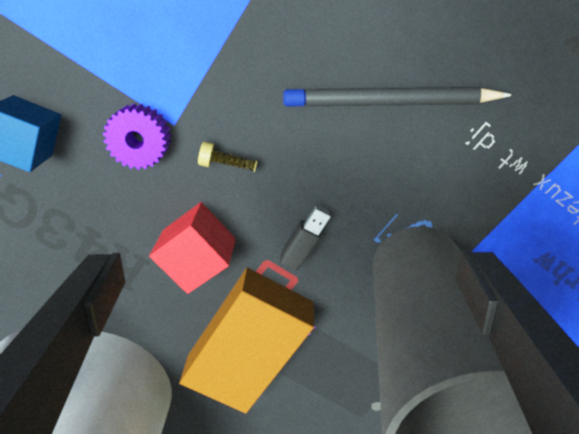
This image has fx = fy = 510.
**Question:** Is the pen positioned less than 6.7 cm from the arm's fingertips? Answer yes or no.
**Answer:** No.

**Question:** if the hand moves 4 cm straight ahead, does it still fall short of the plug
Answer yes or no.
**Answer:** Yes.

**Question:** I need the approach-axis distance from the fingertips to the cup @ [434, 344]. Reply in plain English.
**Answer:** To be level with the cup @ [434, 344], the gripper must still advance 1 cm.

